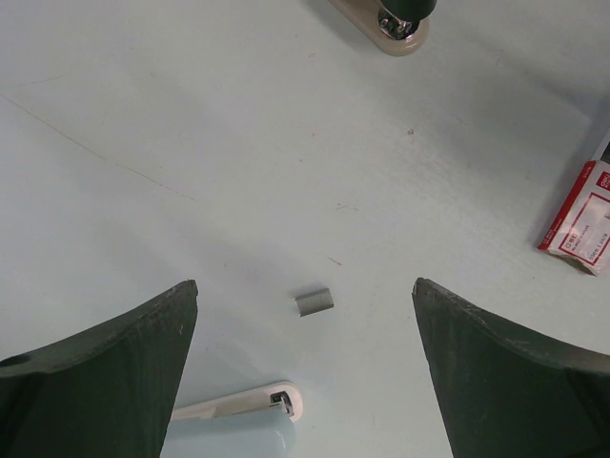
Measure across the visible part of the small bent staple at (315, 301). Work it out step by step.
Actual size ≈ 2.4 cm
Edges: (298, 307), (330, 297)
Size in pixels = √((330 - 298)² + (307 - 297)²) = 34 px
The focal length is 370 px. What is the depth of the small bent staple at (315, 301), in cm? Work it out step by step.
Depth = focal length · actual size / size in pixels = 370 · 2.4 / 34 = 26.1 cm
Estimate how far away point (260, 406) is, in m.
0.264
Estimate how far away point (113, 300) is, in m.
0.282
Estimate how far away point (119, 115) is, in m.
0.269
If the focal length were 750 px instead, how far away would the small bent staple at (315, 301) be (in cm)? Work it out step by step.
Depth = focal length · actual size / size in pixels = 750 · 2.4 / 34 = 52.9 cm
